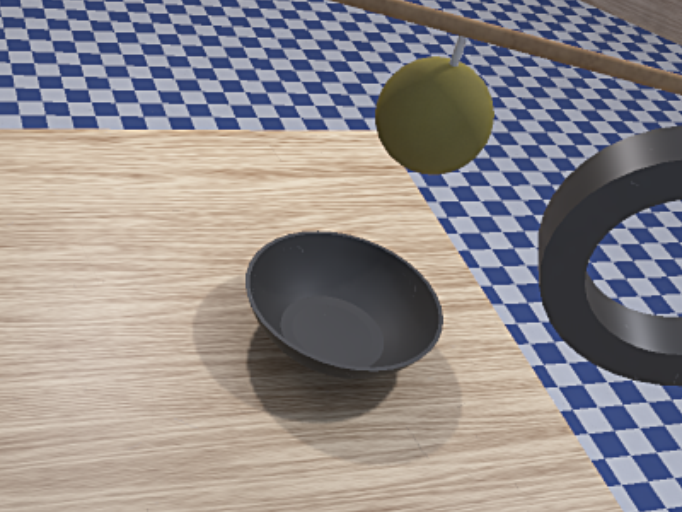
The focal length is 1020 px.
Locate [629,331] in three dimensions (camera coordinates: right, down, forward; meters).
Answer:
(0.119, 0.031, 0.437)

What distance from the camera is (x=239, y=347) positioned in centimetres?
69.7

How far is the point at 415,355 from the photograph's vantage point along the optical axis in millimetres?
691

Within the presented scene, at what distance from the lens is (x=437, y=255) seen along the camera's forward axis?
2.735ft

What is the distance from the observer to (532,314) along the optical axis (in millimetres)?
1922

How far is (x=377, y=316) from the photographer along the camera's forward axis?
2.451 ft

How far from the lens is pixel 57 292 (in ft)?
2.27

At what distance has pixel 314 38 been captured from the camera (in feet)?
8.42

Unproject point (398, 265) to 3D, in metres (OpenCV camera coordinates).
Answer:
(0.041, 0.007, 0.751)

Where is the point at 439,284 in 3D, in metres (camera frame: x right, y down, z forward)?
(0.075, 0.022, 0.805)

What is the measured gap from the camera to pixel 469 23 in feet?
1.16

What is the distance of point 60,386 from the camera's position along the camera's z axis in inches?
24.82
